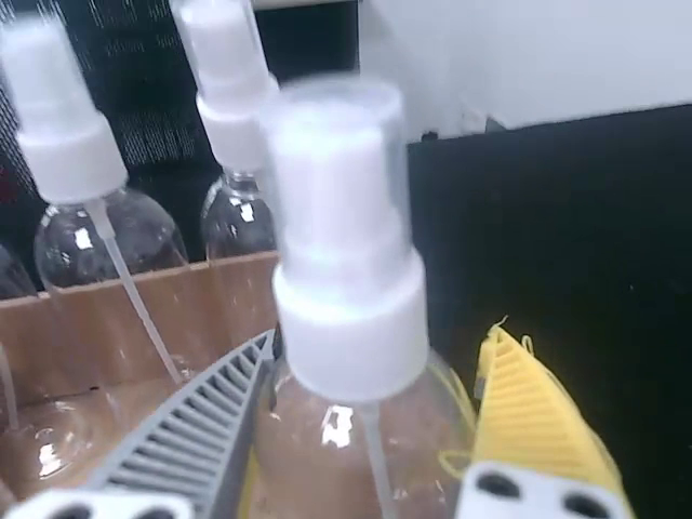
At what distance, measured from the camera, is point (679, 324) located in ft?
0.79

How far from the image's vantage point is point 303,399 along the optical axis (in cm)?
9.7

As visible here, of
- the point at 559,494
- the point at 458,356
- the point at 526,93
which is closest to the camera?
the point at 559,494

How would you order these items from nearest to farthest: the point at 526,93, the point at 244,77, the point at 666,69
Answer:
the point at 244,77, the point at 666,69, the point at 526,93

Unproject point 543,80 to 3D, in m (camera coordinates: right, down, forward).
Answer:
(0.497, -0.411, 1.170)

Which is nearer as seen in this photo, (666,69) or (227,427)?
(227,427)

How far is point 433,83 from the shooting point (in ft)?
5.00

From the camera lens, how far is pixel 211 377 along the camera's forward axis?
0.10 meters

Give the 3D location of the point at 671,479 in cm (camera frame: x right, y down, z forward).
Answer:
(12.3, 8.2, 17.8)

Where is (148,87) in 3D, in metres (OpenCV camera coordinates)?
(-0.363, -0.327, 0.968)

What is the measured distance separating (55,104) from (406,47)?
149.9 cm

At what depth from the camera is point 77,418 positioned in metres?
0.21

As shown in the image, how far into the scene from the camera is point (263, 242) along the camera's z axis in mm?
145

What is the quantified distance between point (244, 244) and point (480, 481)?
0.307 feet

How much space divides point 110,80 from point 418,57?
2.961 feet

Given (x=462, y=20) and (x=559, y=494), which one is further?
(x=462, y=20)

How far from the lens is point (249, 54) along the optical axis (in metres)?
0.11

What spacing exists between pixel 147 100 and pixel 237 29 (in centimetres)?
97.7

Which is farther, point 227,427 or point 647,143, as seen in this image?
point 647,143

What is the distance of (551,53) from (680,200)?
957mm

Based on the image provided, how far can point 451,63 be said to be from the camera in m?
1.55

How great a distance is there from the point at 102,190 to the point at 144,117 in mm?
965

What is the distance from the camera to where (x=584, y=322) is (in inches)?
9.62
